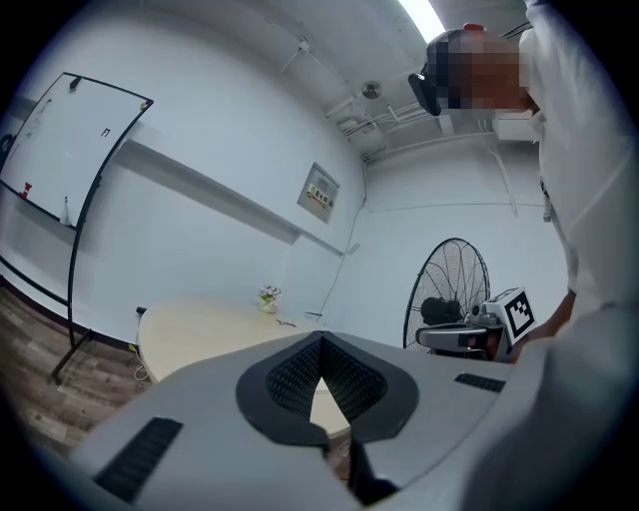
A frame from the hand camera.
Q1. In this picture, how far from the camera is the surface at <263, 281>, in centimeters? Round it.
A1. 142 cm

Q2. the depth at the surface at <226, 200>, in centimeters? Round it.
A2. 114 cm

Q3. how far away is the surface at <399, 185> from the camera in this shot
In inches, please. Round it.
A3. 69 in

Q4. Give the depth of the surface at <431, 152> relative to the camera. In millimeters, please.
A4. 1532 mm

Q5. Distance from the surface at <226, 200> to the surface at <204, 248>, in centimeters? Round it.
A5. 45 cm

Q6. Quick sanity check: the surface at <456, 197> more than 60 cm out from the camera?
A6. yes

